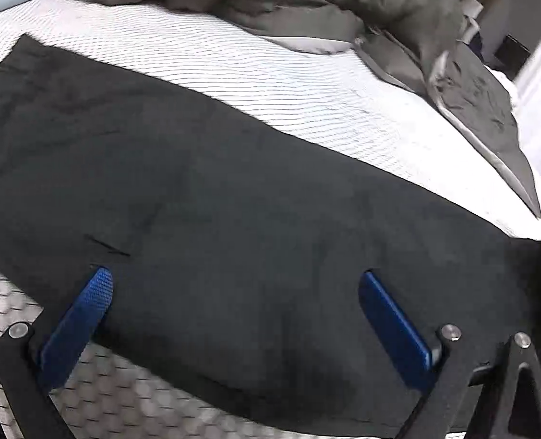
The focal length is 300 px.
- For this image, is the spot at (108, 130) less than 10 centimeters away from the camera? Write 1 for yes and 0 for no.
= 0
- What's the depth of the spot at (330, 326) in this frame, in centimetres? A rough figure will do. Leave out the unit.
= 18
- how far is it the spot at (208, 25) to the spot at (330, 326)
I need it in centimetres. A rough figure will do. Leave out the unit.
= 49
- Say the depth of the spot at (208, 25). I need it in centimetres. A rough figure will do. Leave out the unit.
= 42
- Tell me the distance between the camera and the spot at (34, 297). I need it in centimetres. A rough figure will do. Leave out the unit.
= 11
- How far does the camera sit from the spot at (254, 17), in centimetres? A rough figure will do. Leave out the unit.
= 46
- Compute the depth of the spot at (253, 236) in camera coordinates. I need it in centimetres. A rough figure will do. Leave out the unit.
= 19
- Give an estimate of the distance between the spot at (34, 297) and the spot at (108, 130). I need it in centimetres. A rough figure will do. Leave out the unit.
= 14
